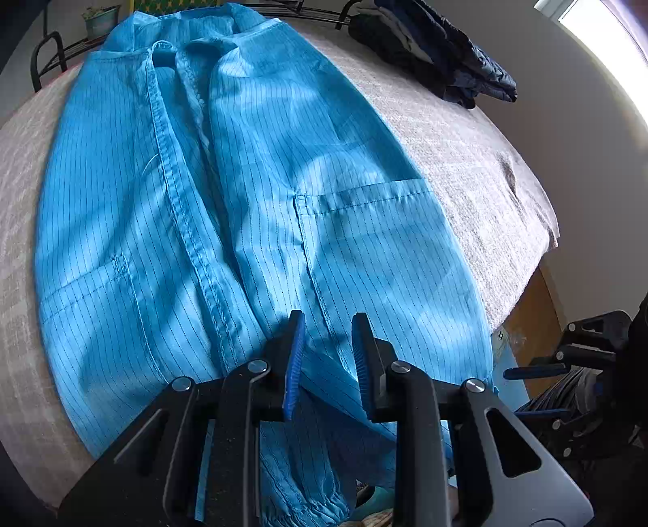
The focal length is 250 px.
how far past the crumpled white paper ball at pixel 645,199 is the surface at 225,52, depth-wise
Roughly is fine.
crumpled white paper ball not found
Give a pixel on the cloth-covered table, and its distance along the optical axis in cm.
465,161, 28 cm
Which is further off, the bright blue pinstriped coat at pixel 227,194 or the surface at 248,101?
the surface at 248,101
